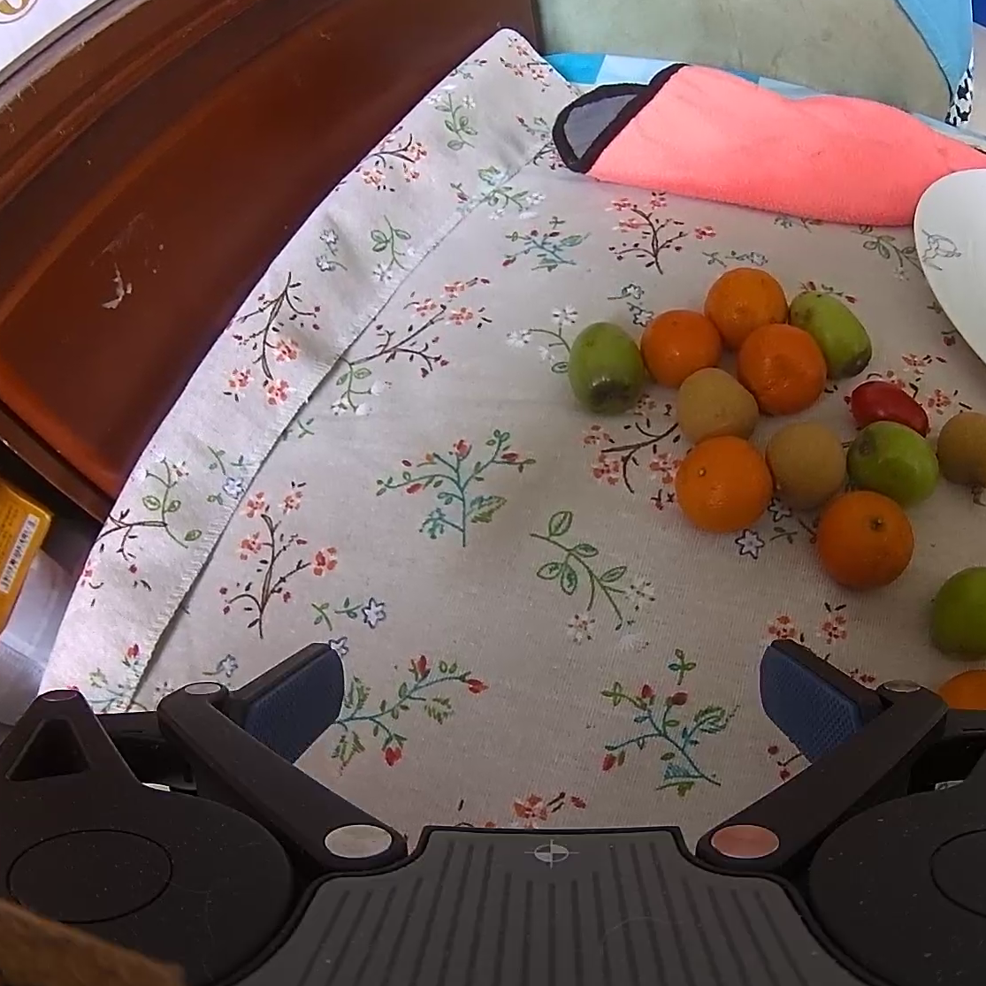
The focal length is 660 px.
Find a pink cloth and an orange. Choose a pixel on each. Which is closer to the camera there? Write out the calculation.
Pink cloth: pixel (717, 136), depth: about 29.3 cm
Orange: pixel (722, 479), depth: about 20.3 cm
Depths: 20.3 < 29.3
Answer: orange
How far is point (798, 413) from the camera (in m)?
0.236
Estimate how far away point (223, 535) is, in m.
0.245
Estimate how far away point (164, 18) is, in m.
0.163
